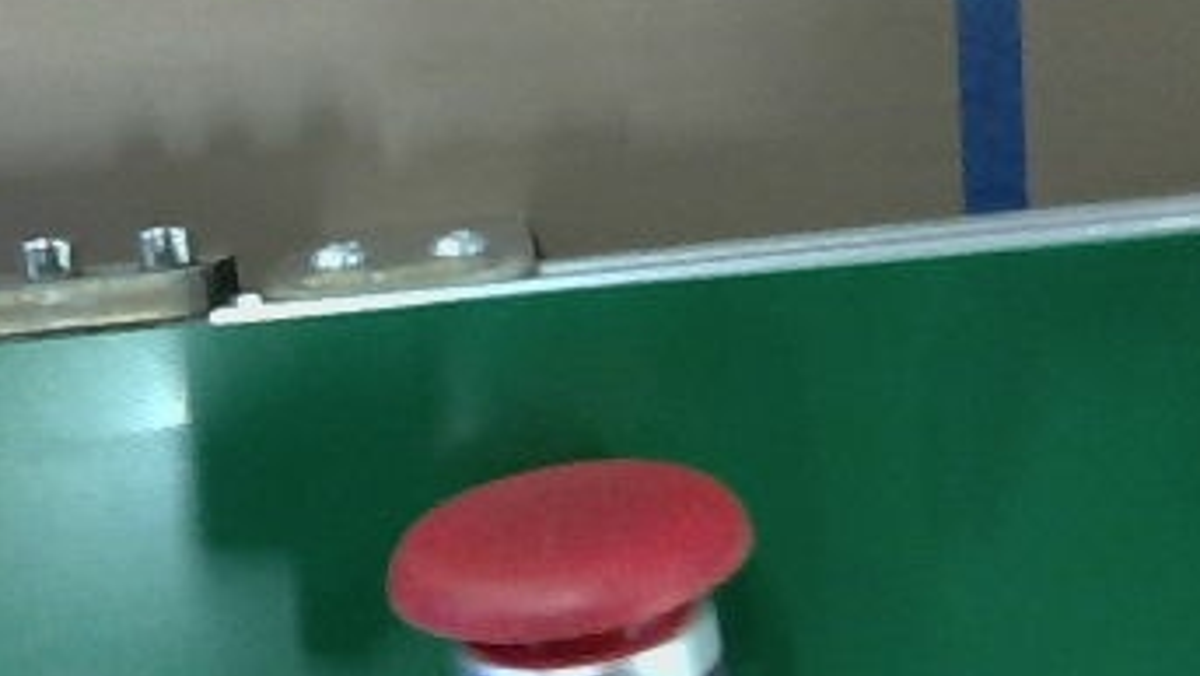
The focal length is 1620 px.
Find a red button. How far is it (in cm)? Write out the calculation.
Location: (586, 562)
Edge pixels: (388, 589), (749, 537)
Size in pixels = √((749 - 388)² + (589 - 537)²) = 365 px
Actual size ≈ 4.1 cm
Distance = focal length · actual size / size in pixels = 1620 · 4.1 / 365 = 18.2 cm
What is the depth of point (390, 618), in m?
0.20
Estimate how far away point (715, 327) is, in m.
0.19
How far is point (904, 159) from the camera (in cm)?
25.5
